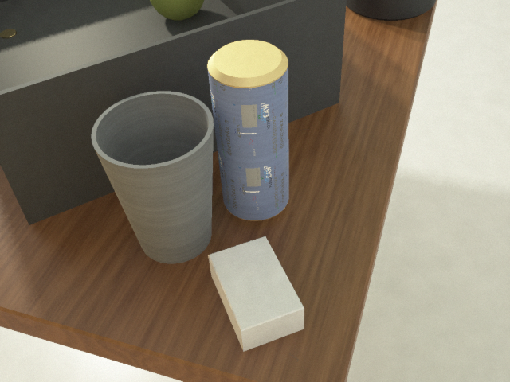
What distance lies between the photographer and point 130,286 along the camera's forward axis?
0.424 m

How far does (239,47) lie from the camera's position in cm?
39.4

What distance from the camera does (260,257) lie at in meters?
0.404

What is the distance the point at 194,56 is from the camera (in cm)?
45.0

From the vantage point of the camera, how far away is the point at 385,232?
153.2 centimetres

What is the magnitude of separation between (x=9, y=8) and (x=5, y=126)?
15.29 inches

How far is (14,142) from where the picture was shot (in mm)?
419

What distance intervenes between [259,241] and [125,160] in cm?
11.1

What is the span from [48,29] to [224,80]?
0.400m

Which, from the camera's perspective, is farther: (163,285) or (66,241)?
(66,241)

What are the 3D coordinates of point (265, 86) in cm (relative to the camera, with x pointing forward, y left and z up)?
(37.1, -0.7, 6.6)

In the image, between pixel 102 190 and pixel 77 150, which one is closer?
pixel 77 150

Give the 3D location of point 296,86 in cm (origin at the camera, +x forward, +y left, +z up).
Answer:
(52.4, -3.7, 9.3)

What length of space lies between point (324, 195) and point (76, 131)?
0.200 m

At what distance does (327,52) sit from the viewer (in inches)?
20.38

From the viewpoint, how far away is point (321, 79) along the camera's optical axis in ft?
1.752

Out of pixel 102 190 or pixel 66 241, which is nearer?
pixel 66 241

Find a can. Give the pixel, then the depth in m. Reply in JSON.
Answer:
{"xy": [251, 127], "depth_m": 0.391}
